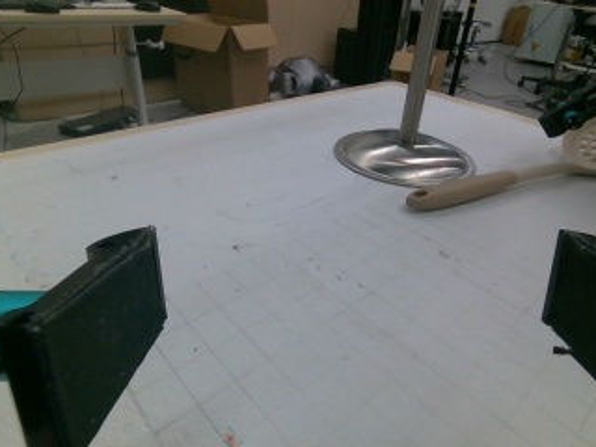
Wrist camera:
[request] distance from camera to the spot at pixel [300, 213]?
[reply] 32.8 centimetres, roughly.
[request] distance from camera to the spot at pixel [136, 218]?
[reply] 31.1 centimetres, roughly.
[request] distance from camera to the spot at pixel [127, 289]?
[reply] 7.9 centimetres, roughly.
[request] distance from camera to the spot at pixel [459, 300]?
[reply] 24.7 centimetres, roughly.
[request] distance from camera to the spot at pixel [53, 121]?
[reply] 224.0 centimetres, roughly.
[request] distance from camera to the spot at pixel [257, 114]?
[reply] 53.3 centimetres, roughly.
